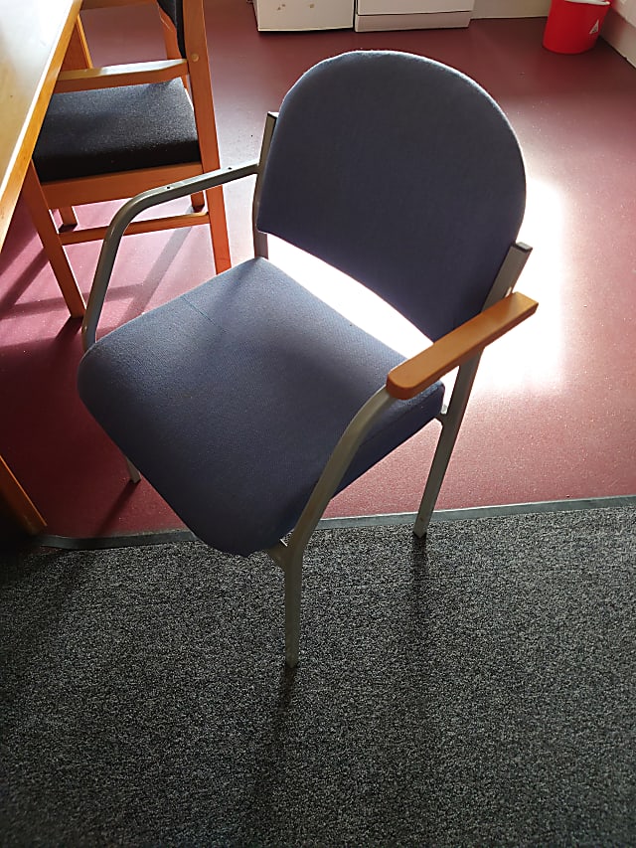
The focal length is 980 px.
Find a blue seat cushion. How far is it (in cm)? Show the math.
Pixel: (242, 402)
Endpoints: (84, 402), (442, 396)
Size in the image = sqrt((442 - 84)^2 + (402 - 396)^2) = 358 px
True size ≈ 50.8 cm
Distance from the camera = focal length * true size / size in the image = 980 * 50.8 / 358 = 139.1 cm
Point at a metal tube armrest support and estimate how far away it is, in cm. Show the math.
Pixel: (133, 213)
Endpoints: (81, 338), (254, 161)
Size in the image = sqrt((254 - 81)^2 + (338 - 161)^2) = 248 px
True size ≈ 37.0 cm
Distance from the camera = focal length * true size / size in the image = 980 * 37.0 / 248 = 146.2 cm
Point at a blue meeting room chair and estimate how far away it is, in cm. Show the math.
Pixel: (297, 359)
Endpoints: (183, 518), (471, 81)
Size in the image = sqrt((471 - 183)^2 + (518 - 81)^2) = 523 px
True size ≈ 72.3 cm
Distance from the camera = focal length * true size / size in the image = 980 * 72.3 / 523 = 135.5 cm
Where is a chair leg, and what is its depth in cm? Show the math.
Pixel: (445, 445)
Endpoints: (417, 535), (477, 356)
Size in the image = sqrt((477 - 417)^2 + (535 - 356)^2) = 189 px
True size ≈ 28.9 cm
Distance from the camera = focal length * true size / size in the image = 980 * 28.9 / 189 = 149.9 cm
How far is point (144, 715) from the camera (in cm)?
152.1
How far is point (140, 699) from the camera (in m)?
1.537
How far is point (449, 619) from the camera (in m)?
1.630
